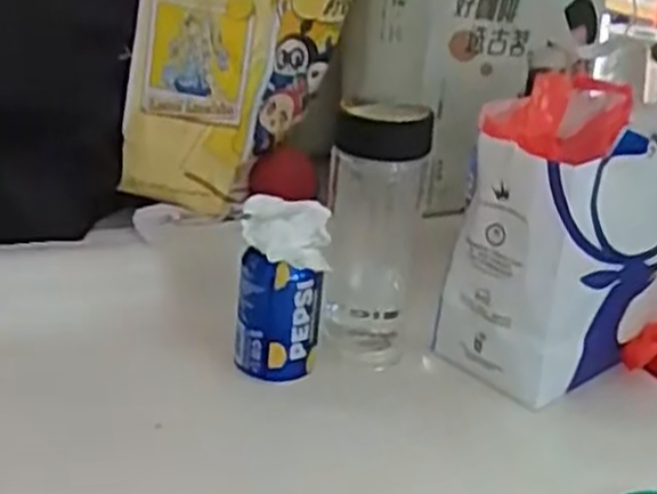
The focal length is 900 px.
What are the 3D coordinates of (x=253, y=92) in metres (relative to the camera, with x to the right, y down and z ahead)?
(-0.070, -0.144, 0.844)

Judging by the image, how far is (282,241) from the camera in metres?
0.678

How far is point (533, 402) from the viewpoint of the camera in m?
0.730

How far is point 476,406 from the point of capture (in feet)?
2.343

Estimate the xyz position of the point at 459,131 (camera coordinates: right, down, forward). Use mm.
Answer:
(137, -120, 937)

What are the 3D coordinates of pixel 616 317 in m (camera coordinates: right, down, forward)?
(0.240, 0.059, 0.744)

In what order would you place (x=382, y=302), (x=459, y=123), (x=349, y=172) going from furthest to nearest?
(x=459, y=123), (x=382, y=302), (x=349, y=172)

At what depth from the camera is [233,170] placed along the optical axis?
0.891m

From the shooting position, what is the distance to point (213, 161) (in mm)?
882

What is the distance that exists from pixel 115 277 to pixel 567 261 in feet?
1.258

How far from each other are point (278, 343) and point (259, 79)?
0.273 meters

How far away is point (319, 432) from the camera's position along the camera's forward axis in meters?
0.690

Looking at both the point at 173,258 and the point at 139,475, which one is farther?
the point at 173,258

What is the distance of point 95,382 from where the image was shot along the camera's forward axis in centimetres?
70.7

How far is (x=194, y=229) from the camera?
850 mm

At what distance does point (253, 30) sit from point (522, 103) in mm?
270

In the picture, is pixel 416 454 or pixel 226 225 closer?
pixel 416 454

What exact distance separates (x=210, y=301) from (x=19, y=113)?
0.750 ft

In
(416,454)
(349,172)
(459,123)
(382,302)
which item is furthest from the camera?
(459,123)

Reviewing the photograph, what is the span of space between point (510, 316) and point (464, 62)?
0.306m

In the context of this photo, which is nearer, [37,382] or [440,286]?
[37,382]

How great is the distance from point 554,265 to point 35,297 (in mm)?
425

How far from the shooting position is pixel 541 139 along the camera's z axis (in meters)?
0.738
